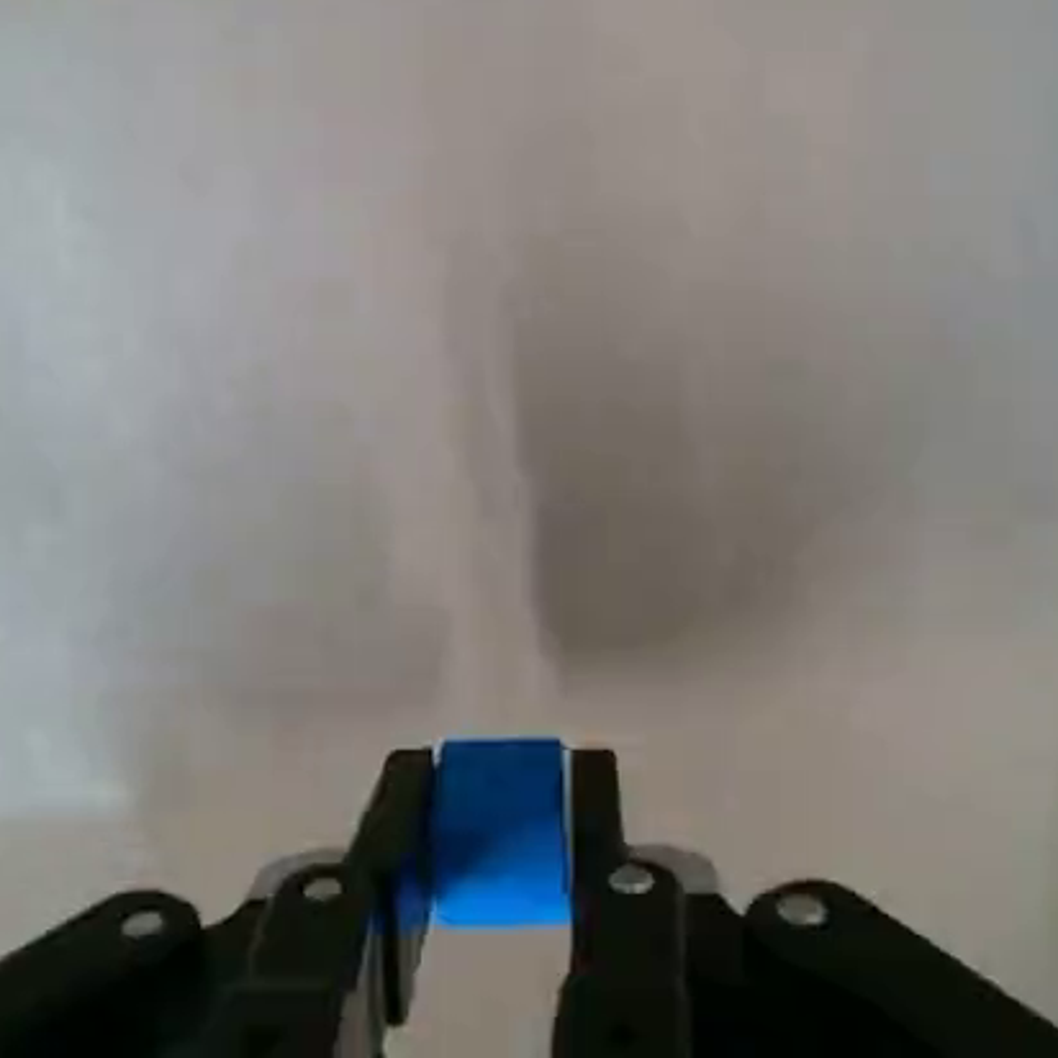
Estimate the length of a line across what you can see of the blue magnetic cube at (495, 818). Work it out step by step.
Physical size ≈ 2.5 cm
Edges: (495, 740), (495, 928)
Size in the image = 928 − 740 = 188 px
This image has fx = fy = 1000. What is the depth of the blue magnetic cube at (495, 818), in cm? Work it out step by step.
Depth = focal length × physical size ÷ size in the image = 1000 × 2.5 ÷ 188 = 13.3 cm
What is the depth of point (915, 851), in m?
0.211
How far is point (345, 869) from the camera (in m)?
0.113
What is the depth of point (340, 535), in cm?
17.9
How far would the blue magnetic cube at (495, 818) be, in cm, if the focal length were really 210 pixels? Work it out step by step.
Depth = focal length × physical size ÷ size in the image = 210 × 2.5 ÷ 188 = 2.8 cm
